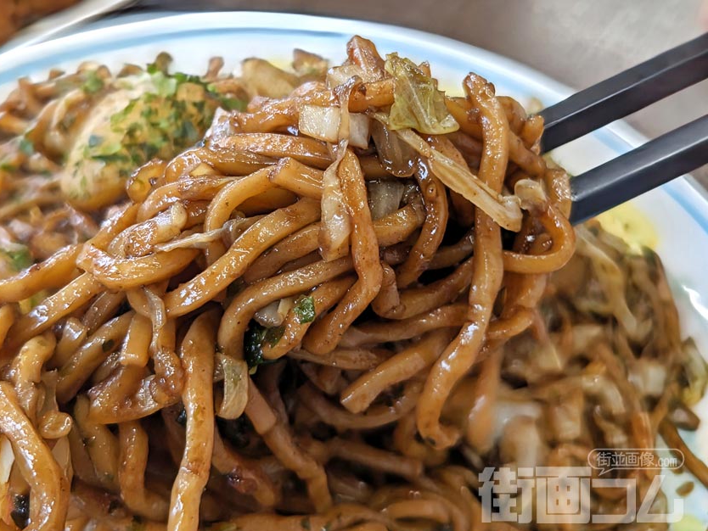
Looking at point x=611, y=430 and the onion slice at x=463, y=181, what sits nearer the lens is the onion slice at x=463, y=181.
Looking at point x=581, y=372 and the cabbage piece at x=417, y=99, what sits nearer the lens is the cabbage piece at x=417, y=99.
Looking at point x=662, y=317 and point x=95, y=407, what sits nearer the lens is point x=95, y=407.
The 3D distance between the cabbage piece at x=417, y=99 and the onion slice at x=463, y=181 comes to 0.6 in.
